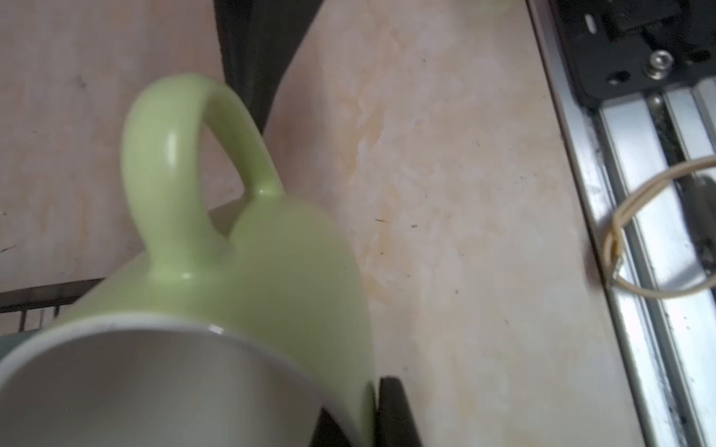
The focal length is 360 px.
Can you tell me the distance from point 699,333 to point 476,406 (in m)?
0.11

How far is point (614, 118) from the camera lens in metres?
0.19

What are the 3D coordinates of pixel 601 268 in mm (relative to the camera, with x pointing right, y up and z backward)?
(124, -21, -184)

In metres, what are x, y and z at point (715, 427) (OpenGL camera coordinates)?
(0.155, -0.082, -0.161)

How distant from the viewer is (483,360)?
0.639 ft

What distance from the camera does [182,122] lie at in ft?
0.21

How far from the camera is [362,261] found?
22.4 centimetres

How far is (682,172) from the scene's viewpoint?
163 millimetres

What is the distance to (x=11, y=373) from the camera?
6.8cm

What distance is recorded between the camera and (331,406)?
0.07m

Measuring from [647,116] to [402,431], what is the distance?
0.657 feet

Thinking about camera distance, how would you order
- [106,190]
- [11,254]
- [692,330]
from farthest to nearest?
[11,254] → [106,190] → [692,330]

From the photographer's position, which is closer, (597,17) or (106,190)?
(597,17)

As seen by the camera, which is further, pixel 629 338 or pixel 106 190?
pixel 106 190

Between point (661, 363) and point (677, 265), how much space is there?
0.04m

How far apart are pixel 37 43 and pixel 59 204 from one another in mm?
190

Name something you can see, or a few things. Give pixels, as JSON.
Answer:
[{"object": "pale green mug", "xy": [265, 267]}]

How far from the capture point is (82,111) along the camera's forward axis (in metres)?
0.34
